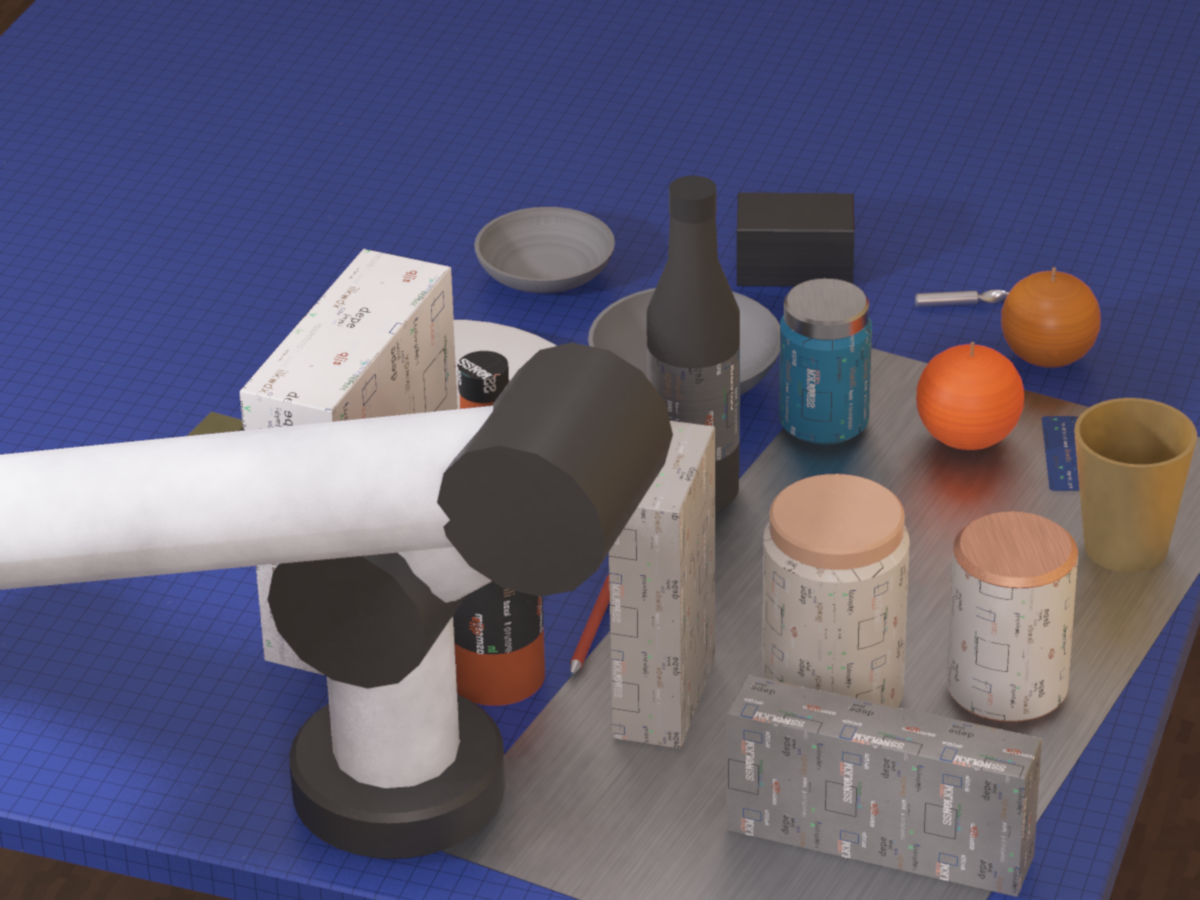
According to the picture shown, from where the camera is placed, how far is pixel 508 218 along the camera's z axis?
2.591 metres

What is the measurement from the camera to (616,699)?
2.122 meters

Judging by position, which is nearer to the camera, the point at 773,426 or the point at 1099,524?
the point at 1099,524

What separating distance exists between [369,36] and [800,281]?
510mm

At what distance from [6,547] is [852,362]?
0.654 metres

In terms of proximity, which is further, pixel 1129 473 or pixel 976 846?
pixel 1129 473

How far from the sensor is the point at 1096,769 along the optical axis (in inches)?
83.10

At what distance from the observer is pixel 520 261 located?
2.580 meters

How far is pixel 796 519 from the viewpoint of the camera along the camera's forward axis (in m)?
2.084

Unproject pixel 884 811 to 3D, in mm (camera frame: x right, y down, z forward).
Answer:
(162, 206, 2018)

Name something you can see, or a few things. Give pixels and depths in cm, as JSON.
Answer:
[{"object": "can", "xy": [1011, 616], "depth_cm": 209.5}, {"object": "jar", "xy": [825, 361], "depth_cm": 234.3}]

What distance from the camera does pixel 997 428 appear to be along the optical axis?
234.9cm

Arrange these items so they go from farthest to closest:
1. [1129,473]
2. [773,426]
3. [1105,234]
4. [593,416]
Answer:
[1105,234] > [773,426] > [1129,473] > [593,416]

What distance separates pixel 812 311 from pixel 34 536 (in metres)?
0.625

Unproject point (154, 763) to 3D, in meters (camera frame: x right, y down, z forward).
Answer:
(-0.268, 0.188, 2.131)

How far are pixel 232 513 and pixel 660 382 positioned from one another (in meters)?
0.445

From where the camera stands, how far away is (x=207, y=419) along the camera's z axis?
239.6cm

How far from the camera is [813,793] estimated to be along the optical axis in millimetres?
2029
